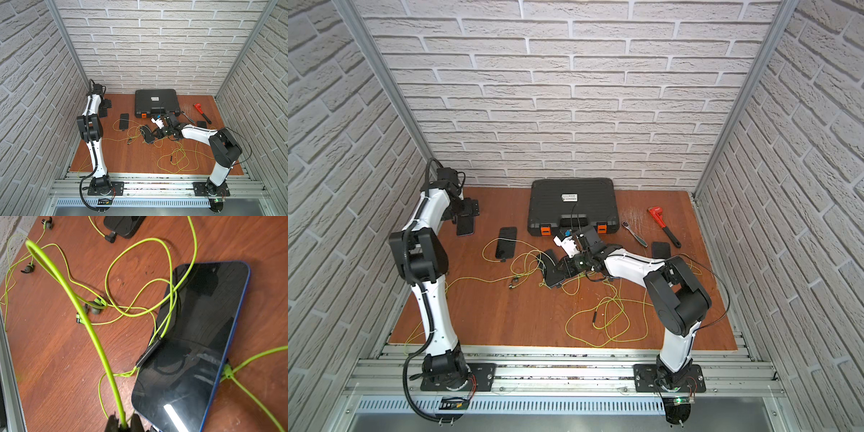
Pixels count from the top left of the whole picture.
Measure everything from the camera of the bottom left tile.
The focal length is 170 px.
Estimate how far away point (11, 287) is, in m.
0.42
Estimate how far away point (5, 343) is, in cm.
39.7
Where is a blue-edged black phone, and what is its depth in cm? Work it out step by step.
Position in the image: (192, 350)
Opposite edges: (158, 429), (215, 262)
Span in the image = √((215 − 158)² + (429 − 262)²) = 176 px
Real span ≈ 14.3 cm
Depth = focal length × real span ÷ span in the image = 170 × 14.3 ÷ 176 = 13.8 cm
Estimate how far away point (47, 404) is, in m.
0.26
